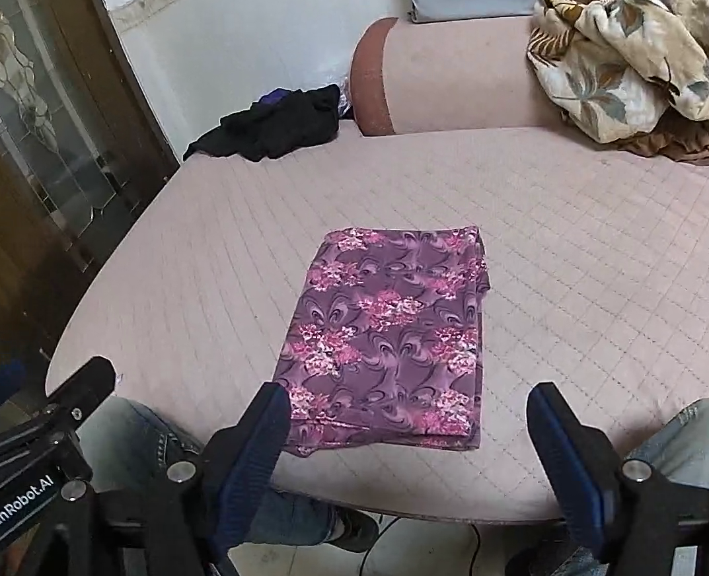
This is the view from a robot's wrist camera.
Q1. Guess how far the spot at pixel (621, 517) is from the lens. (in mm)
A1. 61 mm

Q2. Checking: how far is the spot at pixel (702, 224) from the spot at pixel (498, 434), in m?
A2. 0.438 m

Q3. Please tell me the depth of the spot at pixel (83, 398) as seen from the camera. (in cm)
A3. 14.1 cm

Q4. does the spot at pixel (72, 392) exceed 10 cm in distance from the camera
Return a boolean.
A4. True

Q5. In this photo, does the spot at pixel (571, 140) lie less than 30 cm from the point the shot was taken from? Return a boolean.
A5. False

